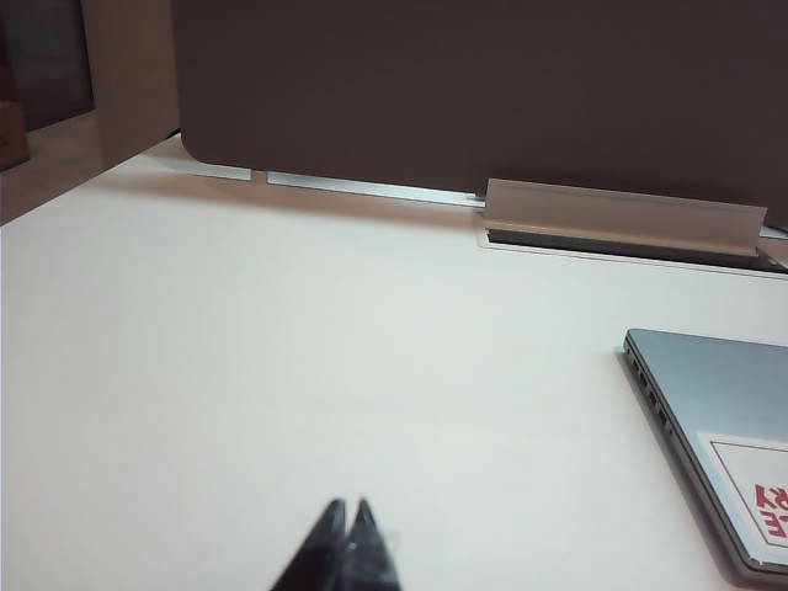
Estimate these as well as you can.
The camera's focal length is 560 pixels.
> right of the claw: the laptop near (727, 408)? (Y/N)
Y
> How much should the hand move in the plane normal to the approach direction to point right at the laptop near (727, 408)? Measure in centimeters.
Shift 22.6 centimeters to the right and 17.2 centimeters down.
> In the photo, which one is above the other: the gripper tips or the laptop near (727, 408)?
In the photo, the laptop near (727, 408) is above the gripper tips.
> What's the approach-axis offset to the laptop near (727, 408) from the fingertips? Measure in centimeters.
That'd be 23.5 centimeters.
